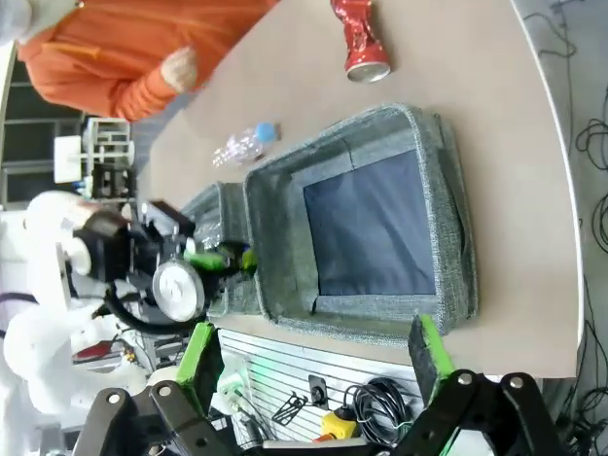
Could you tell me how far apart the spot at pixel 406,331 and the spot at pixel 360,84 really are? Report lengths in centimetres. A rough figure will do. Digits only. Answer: 30
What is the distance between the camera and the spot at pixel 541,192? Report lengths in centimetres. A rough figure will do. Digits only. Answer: 27
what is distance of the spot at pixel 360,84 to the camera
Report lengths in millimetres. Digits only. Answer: 424
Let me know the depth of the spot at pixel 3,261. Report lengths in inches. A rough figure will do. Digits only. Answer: 154
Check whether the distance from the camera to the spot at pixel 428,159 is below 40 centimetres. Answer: Yes
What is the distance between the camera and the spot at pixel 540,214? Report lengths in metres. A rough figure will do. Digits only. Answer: 0.27
